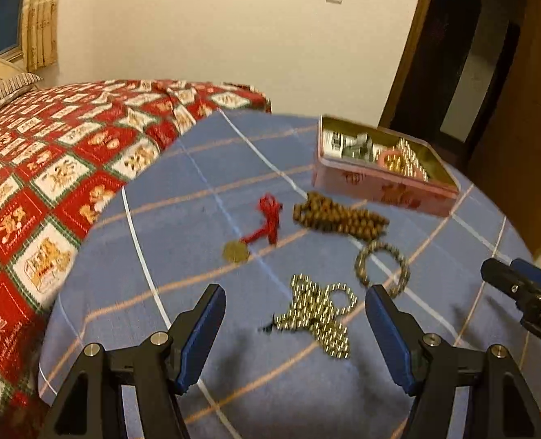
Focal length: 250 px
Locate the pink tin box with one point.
column 382, row 186
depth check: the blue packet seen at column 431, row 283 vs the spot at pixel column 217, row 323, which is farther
not in the image
